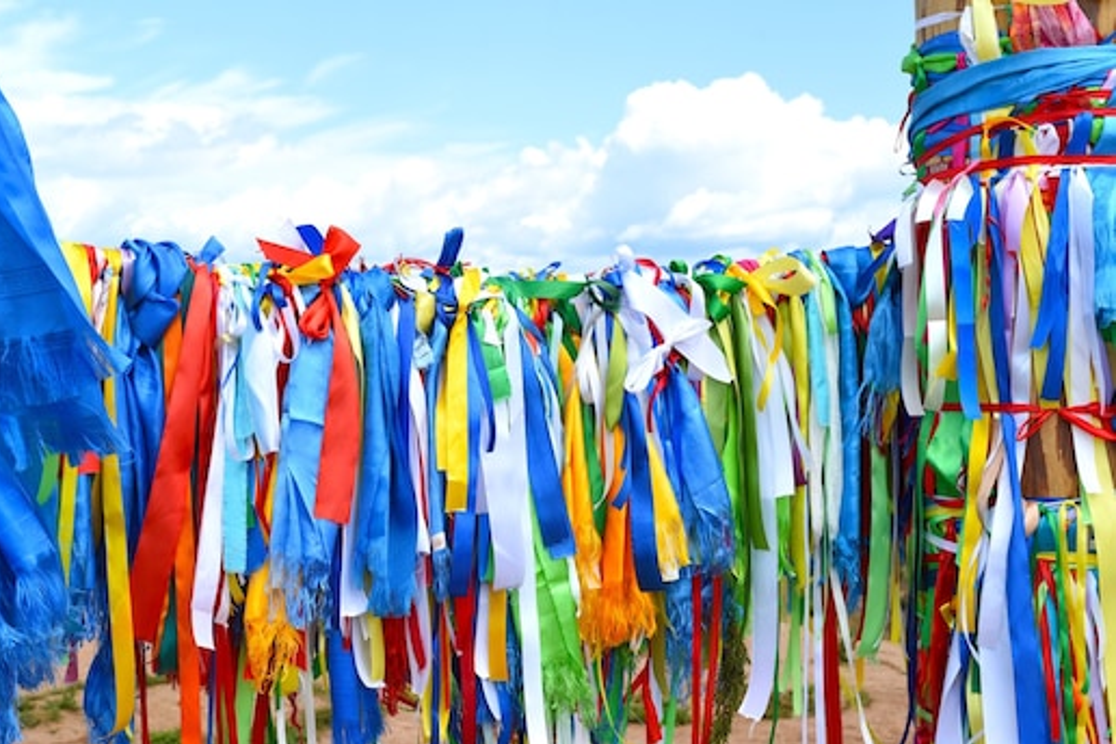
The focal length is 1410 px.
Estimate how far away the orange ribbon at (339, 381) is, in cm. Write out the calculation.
Opposite edges: (296, 230), (352, 504)
Physical size ≈ 37.2 cm
Size in pixels = √((352 − 296)² + (504 − 230)²) = 280 px
Distance = focal length × physical size ÷ size in pixels = 1410 × 37.2 ÷ 280 = 187.3 cm
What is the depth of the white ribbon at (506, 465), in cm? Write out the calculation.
Opposite edges: (505, 308), (518, 588)
Physical size ≈ 38.7 cm
Size in pixels = √((518 − 505)² + (588 − 308)²) = 280 px
Distance = focal length × physical size ÷ size in pixels = 1410 × 38.7 ÷ 280 = 194.9 cm
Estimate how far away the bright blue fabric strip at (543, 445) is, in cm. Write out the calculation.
Opposite edges: (522, 332), (560, 557)
Physical size ≈ 32.0 cm
Size in pixels = √((560 − 522)² + (557 − 332)²) = 228 px
Distance = focal length × physical size ÷ size in pixels = 1410 × 32.0 ÷ 228 = 197.9 cm
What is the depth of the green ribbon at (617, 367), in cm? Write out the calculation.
Opposite edges: (621, 322), (608, 429)
Physical size ≈ 15.4 cm
Size in pixels = √((621 − 608)² + (429 − 322)²) = 108 px
Distance = focal length × physical size ÷ size in pixels = 1410 × 15.4 ÷ 108 = 201.1 cm
